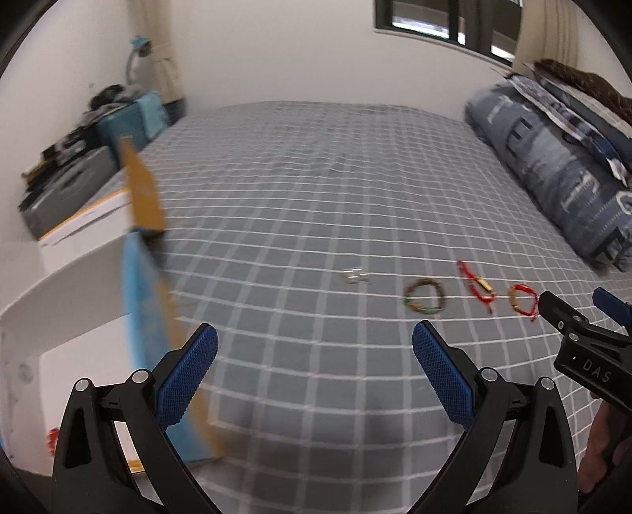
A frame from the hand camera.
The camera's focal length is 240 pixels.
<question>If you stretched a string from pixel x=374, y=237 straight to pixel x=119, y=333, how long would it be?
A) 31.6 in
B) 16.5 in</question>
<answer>B) 16.5 in</answer>
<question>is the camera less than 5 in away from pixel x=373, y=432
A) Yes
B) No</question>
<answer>B) No</answer>
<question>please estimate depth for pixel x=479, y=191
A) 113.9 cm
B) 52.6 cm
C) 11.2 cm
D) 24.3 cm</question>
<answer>B) 52.6 cm</answer>
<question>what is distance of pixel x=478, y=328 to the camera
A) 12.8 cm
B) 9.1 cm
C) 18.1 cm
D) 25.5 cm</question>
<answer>D) 25.5 cm</answer>
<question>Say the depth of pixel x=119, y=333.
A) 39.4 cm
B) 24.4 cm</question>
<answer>B) 24.4 cm</answer>
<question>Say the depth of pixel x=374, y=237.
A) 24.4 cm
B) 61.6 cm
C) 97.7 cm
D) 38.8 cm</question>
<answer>D) 38.8 cm</answer>
